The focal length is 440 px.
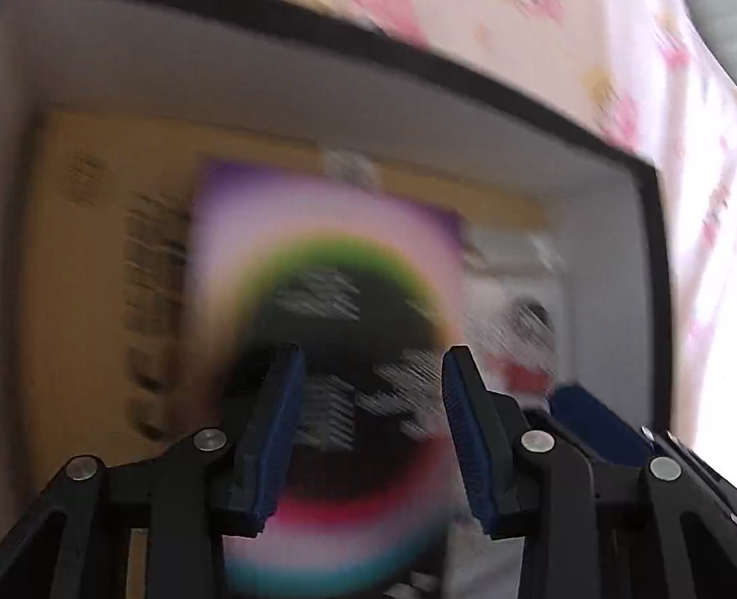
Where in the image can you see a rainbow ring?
(329, 280)

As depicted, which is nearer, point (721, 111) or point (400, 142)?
point (400, 142)

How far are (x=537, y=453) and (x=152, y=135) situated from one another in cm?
17.3

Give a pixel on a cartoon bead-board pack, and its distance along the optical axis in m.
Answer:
[522,344], 0.246 m

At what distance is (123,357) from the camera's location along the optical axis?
151mm

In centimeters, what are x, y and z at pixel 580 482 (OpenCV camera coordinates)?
(3.8, 3.5, 6.9)

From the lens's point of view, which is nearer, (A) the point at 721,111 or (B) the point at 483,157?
(B) the point at 483,157

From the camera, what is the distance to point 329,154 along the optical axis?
19.9 cm

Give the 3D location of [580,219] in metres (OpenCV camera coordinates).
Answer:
(0.144, -0.051, 0.270)

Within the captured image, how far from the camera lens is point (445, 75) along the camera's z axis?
14.1cm

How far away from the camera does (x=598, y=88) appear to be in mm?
339

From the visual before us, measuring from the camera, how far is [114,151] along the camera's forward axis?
14.8cm

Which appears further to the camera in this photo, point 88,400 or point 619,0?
point 619,0

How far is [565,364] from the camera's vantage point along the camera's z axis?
271 millimetres

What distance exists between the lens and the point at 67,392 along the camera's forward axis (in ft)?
0.458

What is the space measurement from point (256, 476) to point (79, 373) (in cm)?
10.9

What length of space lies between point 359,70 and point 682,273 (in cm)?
40.1

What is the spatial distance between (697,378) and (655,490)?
422 mm

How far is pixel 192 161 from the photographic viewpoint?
16.4 cm

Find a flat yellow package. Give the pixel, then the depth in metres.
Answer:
(100, 280), 0.147 metres
